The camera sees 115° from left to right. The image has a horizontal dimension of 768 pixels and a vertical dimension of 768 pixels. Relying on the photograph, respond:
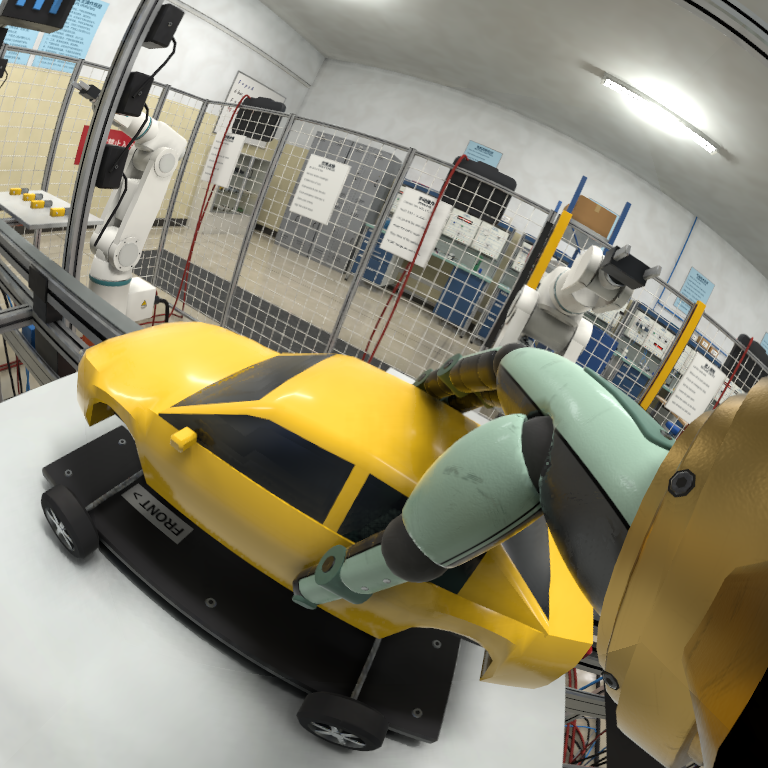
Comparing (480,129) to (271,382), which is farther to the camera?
(480,129)

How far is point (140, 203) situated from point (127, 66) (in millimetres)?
703

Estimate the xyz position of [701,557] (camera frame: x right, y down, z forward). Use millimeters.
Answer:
(33, 18, 27)

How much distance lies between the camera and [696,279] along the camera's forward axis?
3.992m

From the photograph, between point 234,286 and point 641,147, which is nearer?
point 234,286

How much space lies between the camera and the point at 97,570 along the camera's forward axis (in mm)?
139

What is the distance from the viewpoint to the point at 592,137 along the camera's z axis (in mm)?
3601

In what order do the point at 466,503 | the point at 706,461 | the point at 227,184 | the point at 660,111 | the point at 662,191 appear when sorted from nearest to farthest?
the point at 706,461 → the point at 466,503 → the point at 227,184 → the point at 660,111 → the point at 662,191

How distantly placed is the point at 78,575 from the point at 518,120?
5784mm

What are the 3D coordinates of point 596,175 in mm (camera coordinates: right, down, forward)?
(2859, -2805, 4056)

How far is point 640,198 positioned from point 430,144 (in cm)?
302.3

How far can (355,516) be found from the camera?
0.113 m

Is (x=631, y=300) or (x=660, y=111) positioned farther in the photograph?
(x=631, y=300)

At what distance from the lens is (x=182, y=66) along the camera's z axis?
2.695 metres

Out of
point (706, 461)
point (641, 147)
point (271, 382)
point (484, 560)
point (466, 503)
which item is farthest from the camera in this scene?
point (641, 147)

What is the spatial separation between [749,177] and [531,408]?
4.361 meters

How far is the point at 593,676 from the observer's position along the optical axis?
1026 millimetres

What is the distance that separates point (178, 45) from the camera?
8.032 ft

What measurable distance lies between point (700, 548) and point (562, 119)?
5314 millimetres

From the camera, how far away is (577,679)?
1.005m

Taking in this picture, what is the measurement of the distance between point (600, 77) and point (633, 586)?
403.1 centimetres

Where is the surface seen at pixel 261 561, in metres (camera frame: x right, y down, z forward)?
(-0.044, 0.064, 0.122)

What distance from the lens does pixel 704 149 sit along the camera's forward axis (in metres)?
2.210
